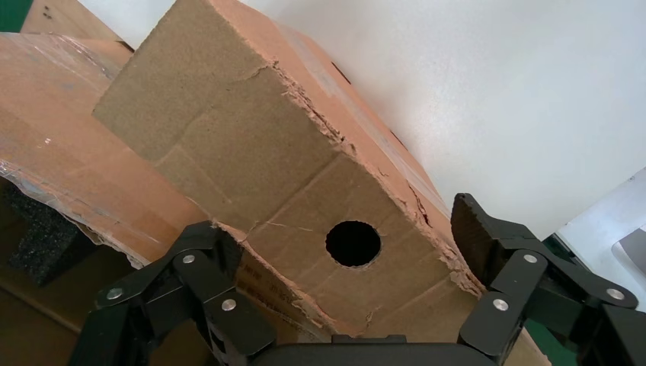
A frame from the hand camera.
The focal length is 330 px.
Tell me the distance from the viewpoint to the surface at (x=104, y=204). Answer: About 19.1cm.
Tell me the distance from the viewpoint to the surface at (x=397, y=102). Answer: About 33.8cm.
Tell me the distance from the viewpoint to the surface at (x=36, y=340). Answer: About 34.8cm.
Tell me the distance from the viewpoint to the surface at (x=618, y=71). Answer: About 32.0cm.
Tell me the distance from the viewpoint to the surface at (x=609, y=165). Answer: About 35.5cm.
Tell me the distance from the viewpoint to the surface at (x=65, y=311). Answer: About 37.9cm.
